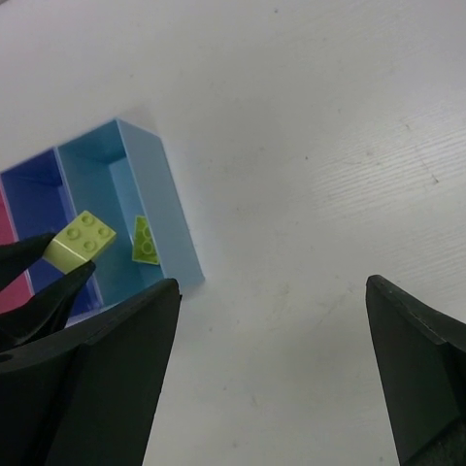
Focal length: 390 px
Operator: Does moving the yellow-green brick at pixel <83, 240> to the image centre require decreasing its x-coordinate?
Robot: no
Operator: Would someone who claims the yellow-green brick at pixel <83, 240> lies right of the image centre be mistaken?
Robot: yes
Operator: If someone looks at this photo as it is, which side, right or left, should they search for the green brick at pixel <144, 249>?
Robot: left
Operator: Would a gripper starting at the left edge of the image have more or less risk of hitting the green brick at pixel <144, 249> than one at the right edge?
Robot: more
